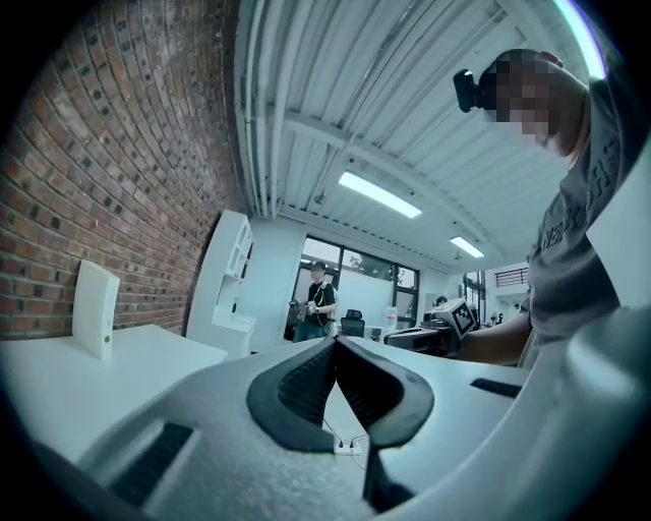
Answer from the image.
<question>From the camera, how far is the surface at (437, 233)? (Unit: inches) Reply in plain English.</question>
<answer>The z-distance from the camera to the surface at (437, 233) is 113.0 inches.</answer>
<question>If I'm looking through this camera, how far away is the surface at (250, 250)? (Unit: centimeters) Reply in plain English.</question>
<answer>The distance between the lens and the surface at (250, 250) is 217.7 centimeters.</answer>
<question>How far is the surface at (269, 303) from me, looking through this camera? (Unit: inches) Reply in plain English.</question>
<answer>Seen from the camera, the surface at (269, 303) lies at a depth of 103.7 inches.</answer>
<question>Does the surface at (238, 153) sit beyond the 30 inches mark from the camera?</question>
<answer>yes</answer>
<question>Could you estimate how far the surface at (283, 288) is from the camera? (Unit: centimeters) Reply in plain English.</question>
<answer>From where the picture was taken, the surface at (283, 288) is about 278.5 centimeters away.</answer>
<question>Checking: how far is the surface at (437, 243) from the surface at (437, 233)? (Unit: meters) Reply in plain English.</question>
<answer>As the crow flies, the surface at (437, 243) to the surface at (437, 233) is 0.520 meters.</answer>
